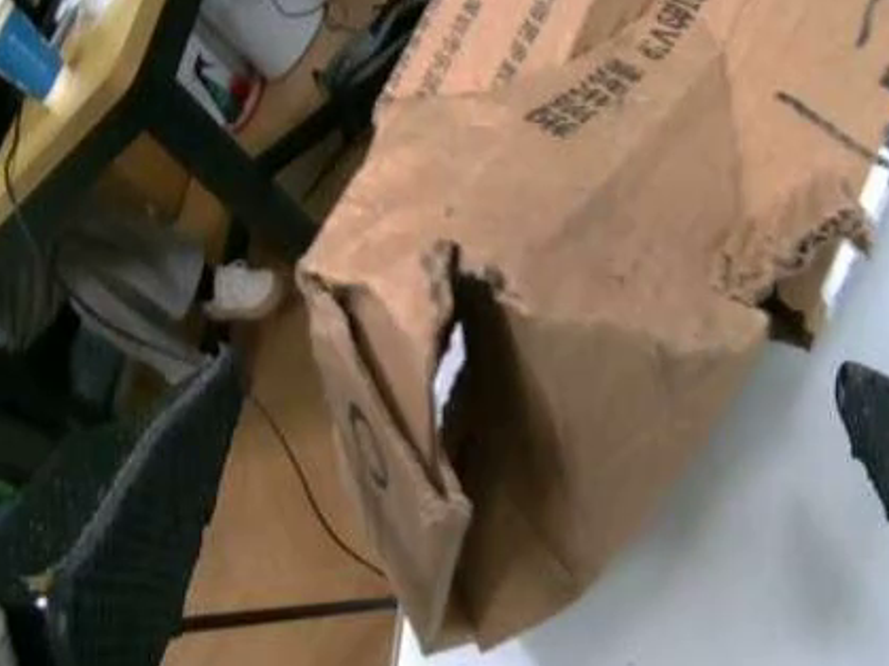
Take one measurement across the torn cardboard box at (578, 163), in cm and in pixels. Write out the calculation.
Physical size ~ 10.1 cm
Edge pixels: (397, 69), (815, 286)
Apparent size = sqrt((815 - 397)**2 + (286 - 69)**2) = 471 px
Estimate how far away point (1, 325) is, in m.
1.569
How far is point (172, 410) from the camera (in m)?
0.097
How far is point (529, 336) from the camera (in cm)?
9.8
